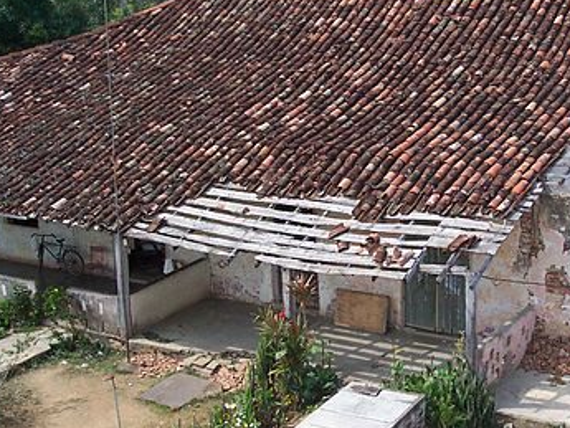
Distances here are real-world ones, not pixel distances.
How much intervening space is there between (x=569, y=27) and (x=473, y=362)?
22.5 ft

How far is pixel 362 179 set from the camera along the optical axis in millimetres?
14393

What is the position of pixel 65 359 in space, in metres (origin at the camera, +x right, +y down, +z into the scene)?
(-3.13, 2.08, 15.58)

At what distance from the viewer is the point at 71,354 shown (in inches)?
619

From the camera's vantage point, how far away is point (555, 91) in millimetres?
15515

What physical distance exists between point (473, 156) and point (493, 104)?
5.45 ft

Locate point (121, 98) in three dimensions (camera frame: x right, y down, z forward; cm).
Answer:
(-275, -196, 1813)

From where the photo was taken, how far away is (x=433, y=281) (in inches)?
596

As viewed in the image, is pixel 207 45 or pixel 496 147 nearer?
pixel 496 147

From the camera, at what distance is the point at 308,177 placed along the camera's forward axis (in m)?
14.7

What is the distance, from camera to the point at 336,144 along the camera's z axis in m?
15.3

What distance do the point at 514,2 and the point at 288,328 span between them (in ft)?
26.8

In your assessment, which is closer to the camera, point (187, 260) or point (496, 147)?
point (496, 147)

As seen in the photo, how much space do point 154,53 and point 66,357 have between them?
6.47 m

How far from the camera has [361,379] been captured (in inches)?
555

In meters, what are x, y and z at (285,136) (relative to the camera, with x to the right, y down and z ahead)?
(0.00, -1.16, 15.84)

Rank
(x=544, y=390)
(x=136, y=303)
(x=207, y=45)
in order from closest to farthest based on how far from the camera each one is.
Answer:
(x=544, y=390) < (x=136, y=303) < (x=207, y=45)

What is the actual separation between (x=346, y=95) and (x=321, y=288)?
3.10m

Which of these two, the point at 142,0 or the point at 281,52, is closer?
the point at 281,52

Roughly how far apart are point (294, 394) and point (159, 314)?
4086mm

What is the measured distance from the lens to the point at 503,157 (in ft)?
46.0

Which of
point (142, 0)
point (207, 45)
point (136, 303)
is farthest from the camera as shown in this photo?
point (142, 0)

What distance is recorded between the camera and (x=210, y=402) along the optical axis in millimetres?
13890
